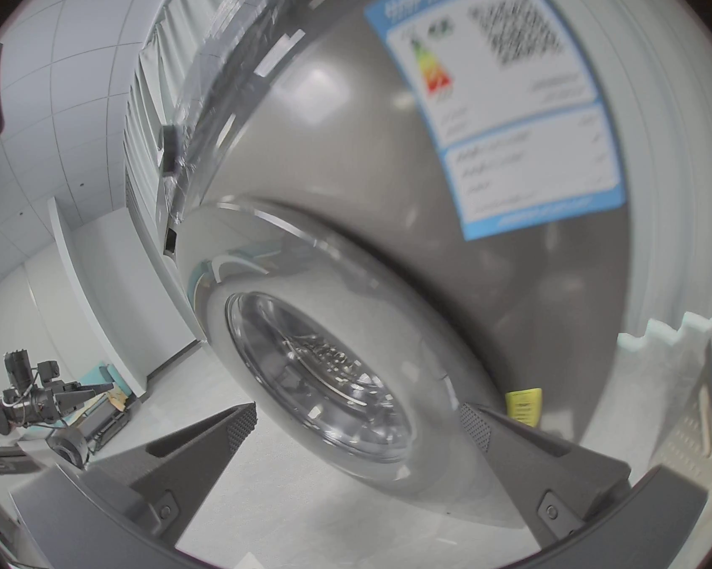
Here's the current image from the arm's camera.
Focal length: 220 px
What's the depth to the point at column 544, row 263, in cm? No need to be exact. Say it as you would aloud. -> seven centimetres
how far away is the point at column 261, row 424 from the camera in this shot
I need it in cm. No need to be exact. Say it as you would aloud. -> eighty-nine centimetres
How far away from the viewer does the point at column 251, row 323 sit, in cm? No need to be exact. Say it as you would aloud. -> thirty-four centimetres
